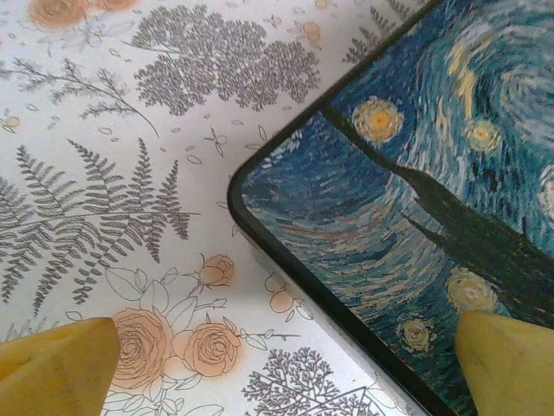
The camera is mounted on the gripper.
Operator: Report the depth value at the surface at <271, 251>. Give it in cm. Digits only.
Robot: 10.5
Operator: From this vantage point, how far off is the surface at <145, 152>, in cm? Digits only.
Robot: 20.6
Operator: How far is the surface at <499, 166> away from the surface at <271, 251>, in cm? Digits only.
Robot: 8.2
Operator: What distance is there between the surface at <442, 293> and the surface at <235, 263>, in cm? Digits only.
Robot: 11.4
Operator: What's the range from the camera to the surface at <512, 153>, in cm? Digits only.
Robot: 11.5
